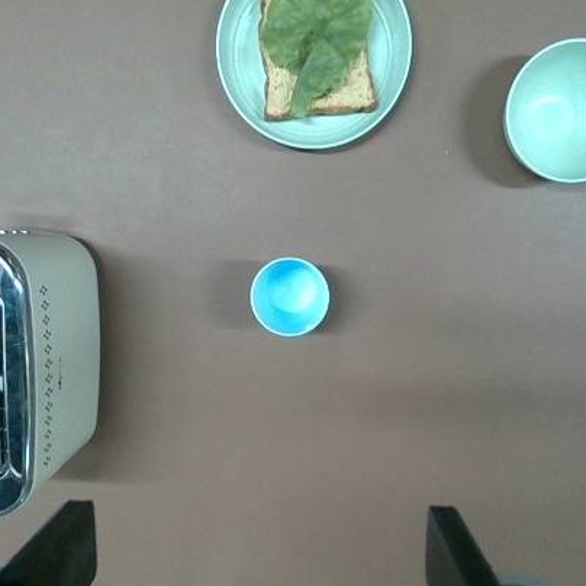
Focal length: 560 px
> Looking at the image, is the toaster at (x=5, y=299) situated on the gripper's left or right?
Left, that's it.
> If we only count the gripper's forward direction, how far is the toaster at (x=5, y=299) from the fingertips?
Around 30.2 cm forward.
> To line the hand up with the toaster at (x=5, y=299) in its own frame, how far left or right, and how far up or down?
The gripper should go 23.1 cm left and 5.6 cm up.
